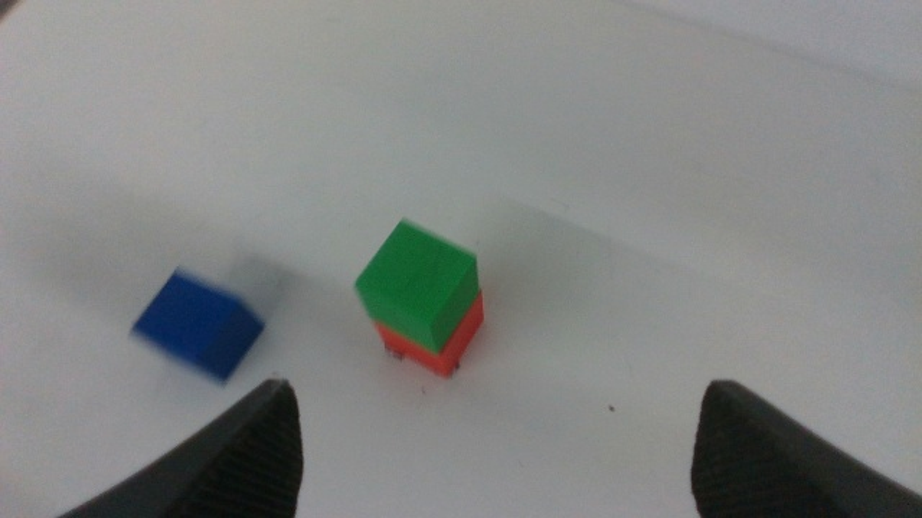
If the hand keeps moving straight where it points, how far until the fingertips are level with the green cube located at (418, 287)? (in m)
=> 0.225
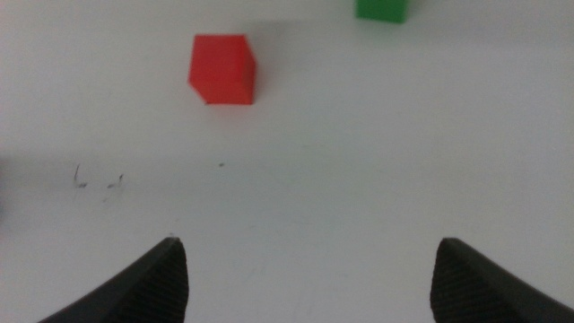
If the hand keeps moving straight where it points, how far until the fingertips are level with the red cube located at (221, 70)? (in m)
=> 0.275
